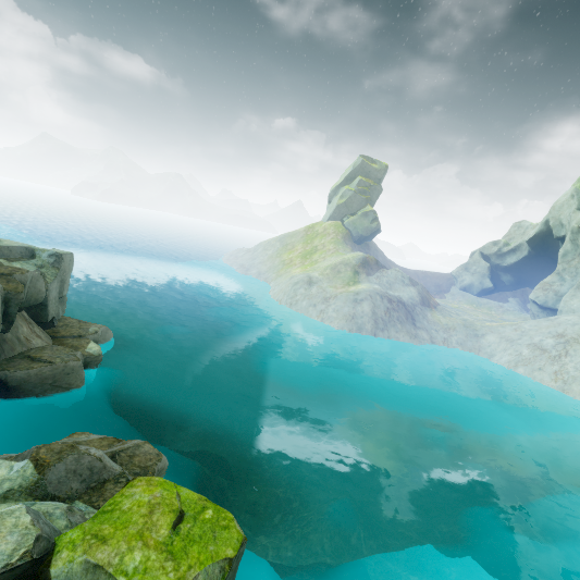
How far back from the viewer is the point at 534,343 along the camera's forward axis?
129ft

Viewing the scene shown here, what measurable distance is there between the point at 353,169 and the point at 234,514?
211 feet

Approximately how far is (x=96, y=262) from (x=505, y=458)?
80548mm

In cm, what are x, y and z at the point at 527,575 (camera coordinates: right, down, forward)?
(1103, 1332, 1616)

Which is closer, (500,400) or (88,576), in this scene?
(88,576)

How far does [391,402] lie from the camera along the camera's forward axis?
32556 mm

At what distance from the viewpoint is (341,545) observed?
1723cm

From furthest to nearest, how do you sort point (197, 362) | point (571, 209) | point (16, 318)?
point (571, 209)
point (197, 362)
point (16, 318)

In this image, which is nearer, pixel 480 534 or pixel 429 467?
pixel 480 534

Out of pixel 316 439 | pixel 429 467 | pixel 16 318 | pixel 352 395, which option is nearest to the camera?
pixel 16 318

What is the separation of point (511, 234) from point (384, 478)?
203ft

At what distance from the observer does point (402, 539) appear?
18452 mm

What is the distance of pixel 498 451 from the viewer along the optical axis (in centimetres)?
2900

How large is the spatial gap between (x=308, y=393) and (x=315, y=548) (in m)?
15.4

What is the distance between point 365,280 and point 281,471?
29396mm

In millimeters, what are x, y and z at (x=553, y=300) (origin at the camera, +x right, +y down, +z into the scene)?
(36292, 1655, 50064)

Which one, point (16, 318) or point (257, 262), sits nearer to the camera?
point (16, 318)

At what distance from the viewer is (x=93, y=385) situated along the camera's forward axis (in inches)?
823

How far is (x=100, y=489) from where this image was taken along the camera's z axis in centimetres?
1001

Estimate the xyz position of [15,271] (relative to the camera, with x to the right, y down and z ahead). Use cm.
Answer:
(-1411, -93, 1727)

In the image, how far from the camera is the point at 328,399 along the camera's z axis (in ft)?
106

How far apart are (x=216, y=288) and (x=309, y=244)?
18959 mm

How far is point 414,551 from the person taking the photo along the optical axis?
14345 millimetres
